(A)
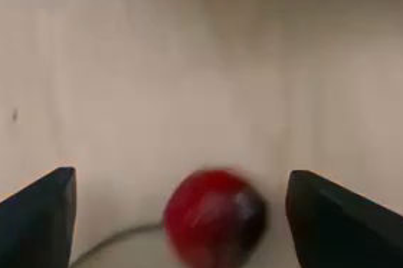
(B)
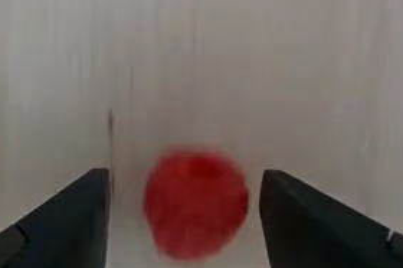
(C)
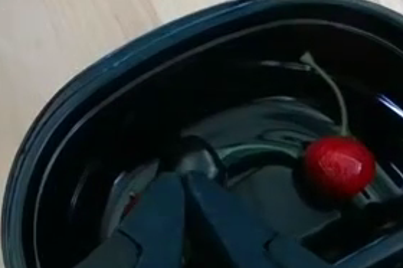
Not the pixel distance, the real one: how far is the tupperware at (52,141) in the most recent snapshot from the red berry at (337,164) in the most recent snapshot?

10.2 centimetres

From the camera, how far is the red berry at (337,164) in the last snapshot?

Estimated at 16.8 centimetres.

